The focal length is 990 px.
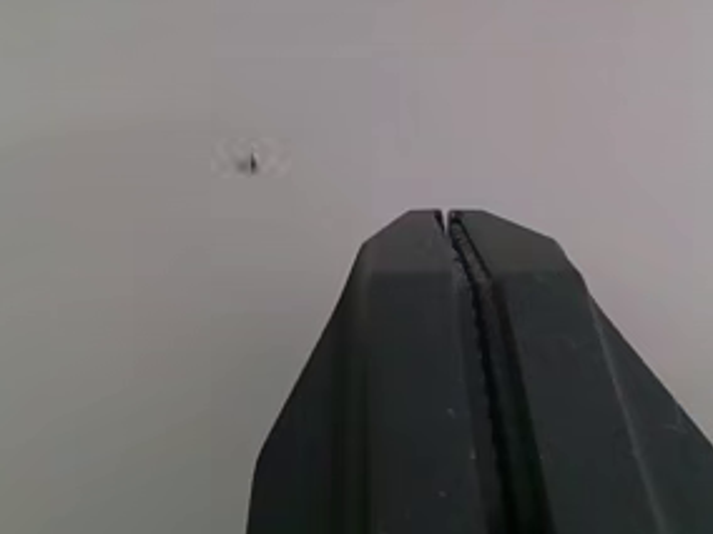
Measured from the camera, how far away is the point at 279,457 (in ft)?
0.221

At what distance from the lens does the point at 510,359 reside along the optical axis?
0.069 m

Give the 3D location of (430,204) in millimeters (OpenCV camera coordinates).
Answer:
(9, -8, 119)

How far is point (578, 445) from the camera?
64 mm

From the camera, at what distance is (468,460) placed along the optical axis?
0.063m

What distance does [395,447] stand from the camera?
63mm

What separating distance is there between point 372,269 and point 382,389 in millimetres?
13

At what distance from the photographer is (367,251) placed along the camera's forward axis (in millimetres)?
81

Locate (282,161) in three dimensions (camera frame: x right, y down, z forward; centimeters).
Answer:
(-0.9, -1.3, 11.7)

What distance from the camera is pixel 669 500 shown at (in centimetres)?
6.3

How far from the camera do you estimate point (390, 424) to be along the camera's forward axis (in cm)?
6.4

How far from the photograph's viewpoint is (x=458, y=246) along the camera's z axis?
0.083 m

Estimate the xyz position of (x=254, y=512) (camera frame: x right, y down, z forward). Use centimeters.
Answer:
(-0.7, 1.6, 6.5)
